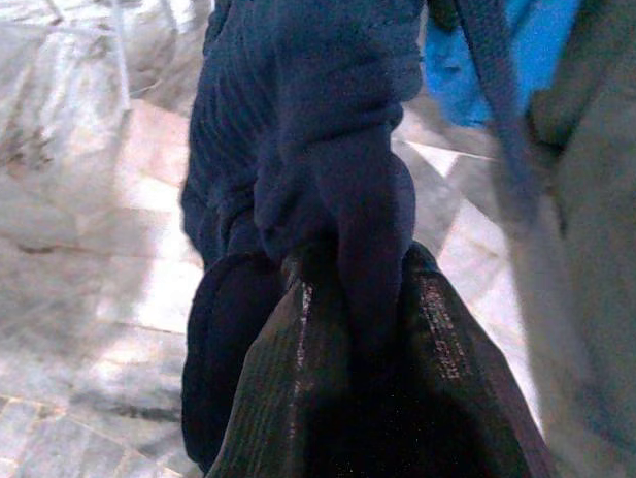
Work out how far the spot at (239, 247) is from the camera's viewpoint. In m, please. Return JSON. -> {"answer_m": 0.12}
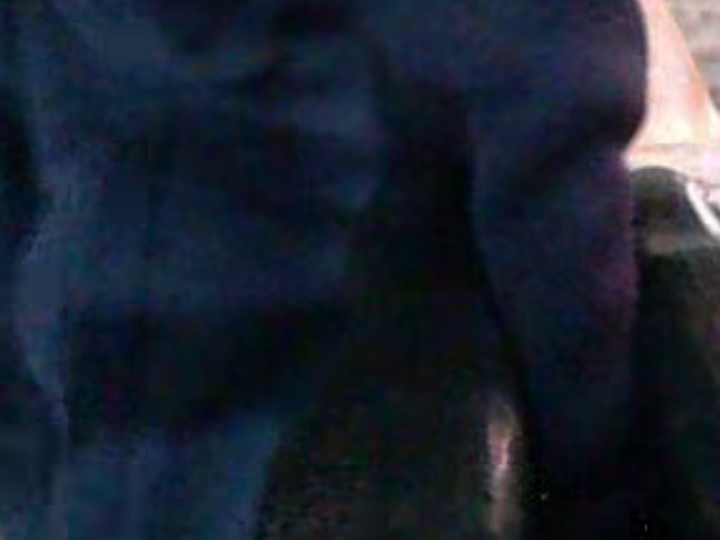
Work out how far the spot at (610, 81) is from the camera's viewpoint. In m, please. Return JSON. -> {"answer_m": 0.07}
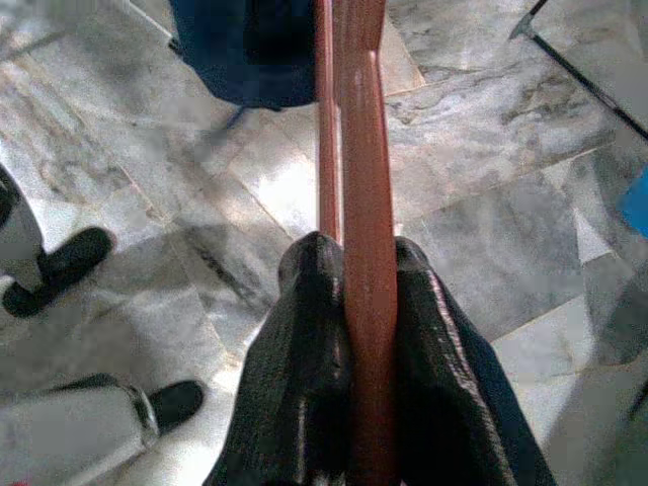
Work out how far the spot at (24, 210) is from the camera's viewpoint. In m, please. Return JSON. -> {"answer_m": 0.46}
